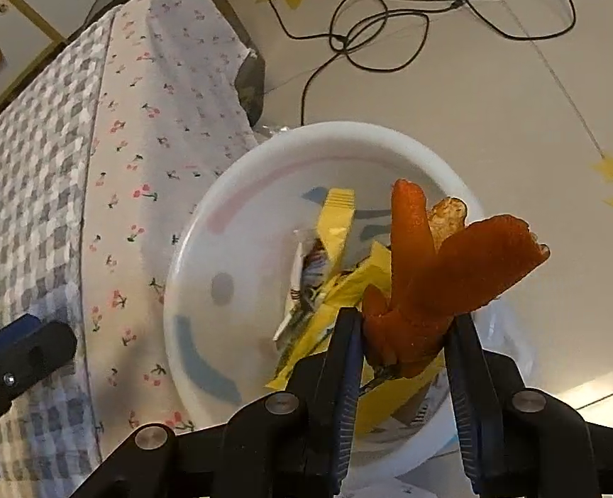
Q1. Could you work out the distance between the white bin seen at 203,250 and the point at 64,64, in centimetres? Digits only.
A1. 34.5

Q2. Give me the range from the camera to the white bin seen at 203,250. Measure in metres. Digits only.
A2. 0.261

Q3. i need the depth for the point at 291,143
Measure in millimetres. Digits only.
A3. 234

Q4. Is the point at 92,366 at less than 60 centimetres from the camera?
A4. Yes

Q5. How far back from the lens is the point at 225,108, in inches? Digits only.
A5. 18.6

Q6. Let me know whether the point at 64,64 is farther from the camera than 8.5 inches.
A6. Yes

